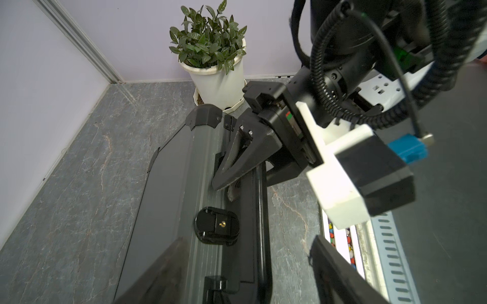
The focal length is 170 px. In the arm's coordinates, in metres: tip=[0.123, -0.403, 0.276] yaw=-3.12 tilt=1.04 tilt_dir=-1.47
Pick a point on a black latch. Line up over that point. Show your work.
Black latch: at (217, 226)
Going straight down, the gripper lands at: (253, 251)
Error right in the image ≈ -0.033 m
Error up in the image ≈ 0.019 m
Image right, in the arm's axes = (cos(yaw), sin(yaw)) = (cos(-3.12), sin(-3.12)) = (-1.000, -0.022)
Image up, in the arm's axes = (-sin(yaw), cos(yaw)) = (0.022, -1.000)
Move = error right × image right + error up × image up = -0.033 × (-1.000, -0.022) + 0.019 × (0.022, -1.000) = (0.033, -0.018) m
Target = tip + move = (0.123, -0.403) + (0.033, -0.018) = (0.156, -0.421) m
Length of the move = √(0.033² + (-0.018)²) = 0.038 m
Lined up already (within 0.02 m)? 0.038 ≥ 0.02, so no
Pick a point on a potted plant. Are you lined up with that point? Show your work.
Potted plant: at (210, 41)
Going straight down, the gripper lands at: (253, 251)
Error right in the image ≈ -0.085 m
Error up in the image ≈ 0.376 m
Image right, in the arm's axes = (cos(yaw), sin(yaw)) = (cos(-3.12), sin(-3.12)) = (-1.000, -0.022)
Image up, in the arm's axes = (-sin(yaw), cos(yaw)) = (0.022, -1.000)
Move = error right × image right + error up × image up = -0.085 × (-1.000, -0.022) + 0.376 × (0.022, -1.000) = (0.093, -0.374) m
Target = tip + move = (0.123, -0.403) + (0.093, -0.374) = (0.216, -0.777) m
Length of the move = √(0.093² + (-0.374)²) = 0.385 m
Lined up (within 0.02 m)? 0.385 ≥ 0.02, so no
